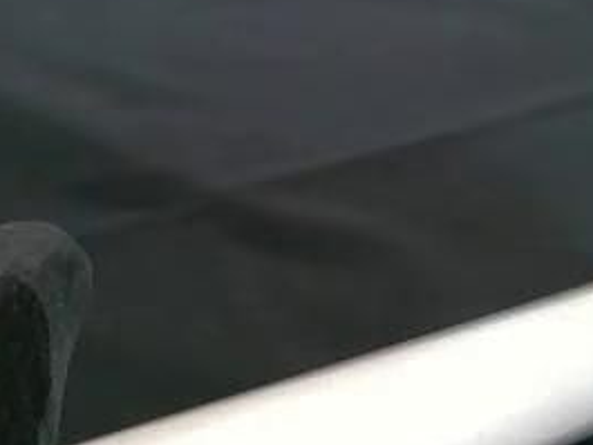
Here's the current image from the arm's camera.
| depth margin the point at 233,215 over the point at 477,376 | 8.1 cm |
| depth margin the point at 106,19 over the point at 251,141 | 8.8 cm |
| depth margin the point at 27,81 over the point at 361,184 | 5.9 cm |
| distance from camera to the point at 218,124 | 36.4 cm |
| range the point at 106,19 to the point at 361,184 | 18.3 cm |
